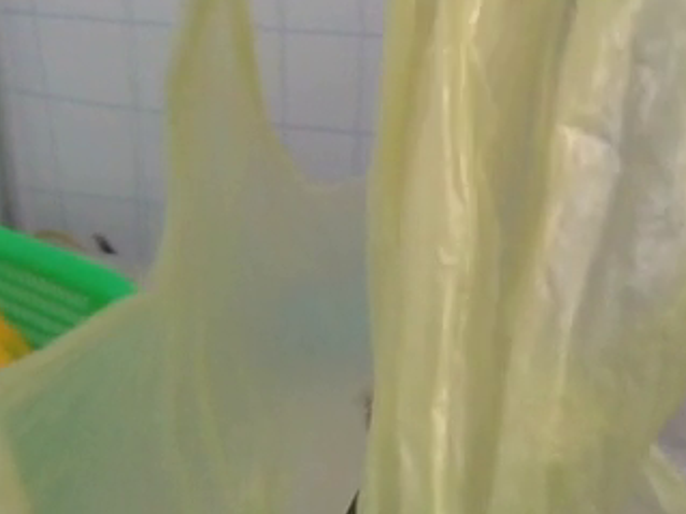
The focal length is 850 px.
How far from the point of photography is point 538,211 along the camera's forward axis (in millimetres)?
79

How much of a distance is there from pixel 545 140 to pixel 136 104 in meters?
0.74

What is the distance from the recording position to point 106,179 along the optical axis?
2.709ft

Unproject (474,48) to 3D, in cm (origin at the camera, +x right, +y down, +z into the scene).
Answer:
(1.3, -2.1, 8.1)

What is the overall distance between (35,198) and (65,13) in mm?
195

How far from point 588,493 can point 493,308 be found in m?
0.02

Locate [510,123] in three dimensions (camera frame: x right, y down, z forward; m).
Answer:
(0.016, -0.013, 0.080)

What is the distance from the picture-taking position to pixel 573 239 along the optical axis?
7.8 cm

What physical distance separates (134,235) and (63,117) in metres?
0.13

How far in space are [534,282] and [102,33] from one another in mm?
748

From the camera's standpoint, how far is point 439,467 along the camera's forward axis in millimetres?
75

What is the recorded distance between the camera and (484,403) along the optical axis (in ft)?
0.25

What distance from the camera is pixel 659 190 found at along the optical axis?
0.08 m

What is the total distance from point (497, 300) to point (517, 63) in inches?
0.92

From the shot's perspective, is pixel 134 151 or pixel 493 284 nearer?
pixel 493 284

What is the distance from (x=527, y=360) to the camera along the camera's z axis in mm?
77

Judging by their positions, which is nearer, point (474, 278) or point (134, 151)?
point (474, 278)

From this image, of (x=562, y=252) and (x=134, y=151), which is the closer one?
(x=562, y=252)

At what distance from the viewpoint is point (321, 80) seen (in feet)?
2.37

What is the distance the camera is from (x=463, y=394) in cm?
7.6

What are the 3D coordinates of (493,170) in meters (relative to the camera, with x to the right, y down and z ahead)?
(0.015, -0.008, 0.080)
